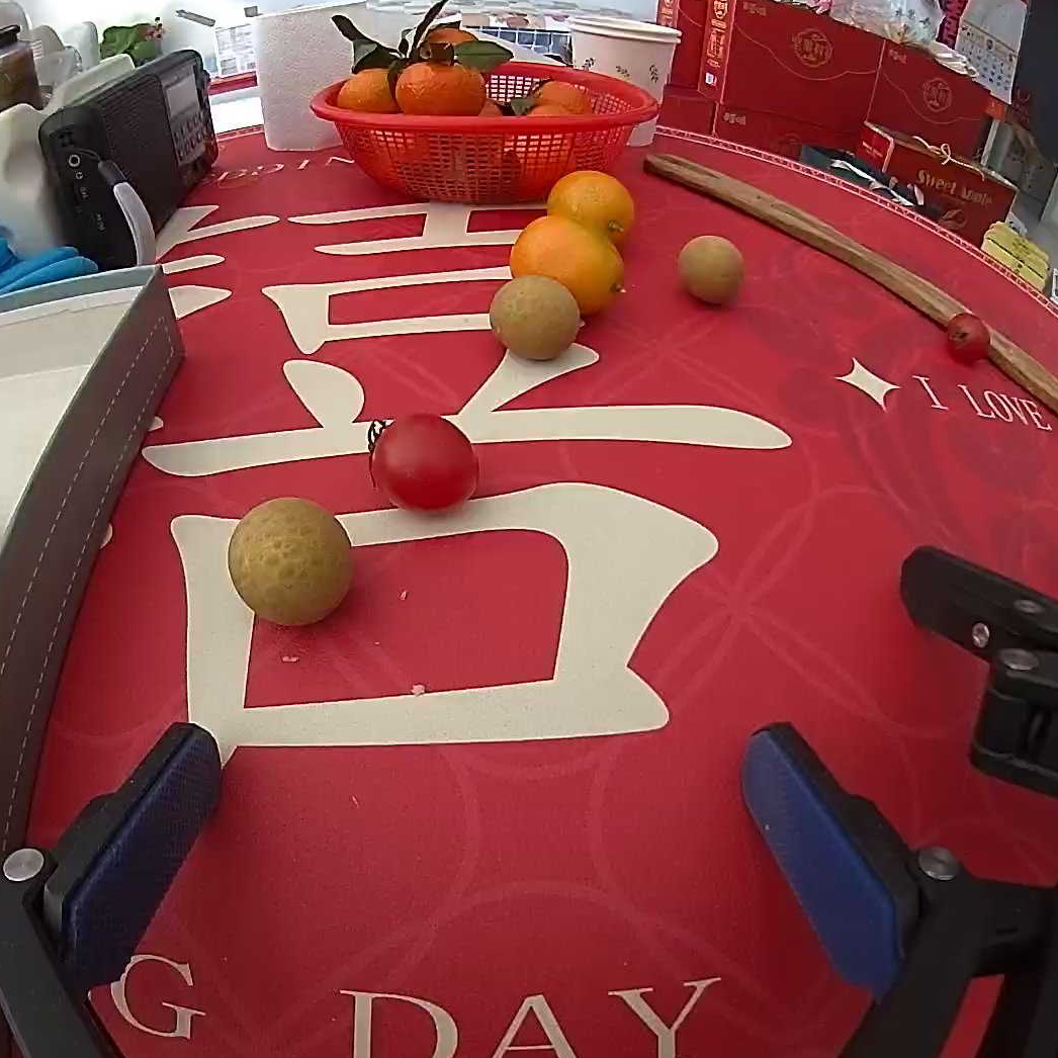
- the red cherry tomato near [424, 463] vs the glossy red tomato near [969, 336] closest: The red cherry tomato.
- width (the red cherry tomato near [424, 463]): 2.3 cm.
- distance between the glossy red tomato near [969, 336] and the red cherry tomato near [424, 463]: 23.2 cm.
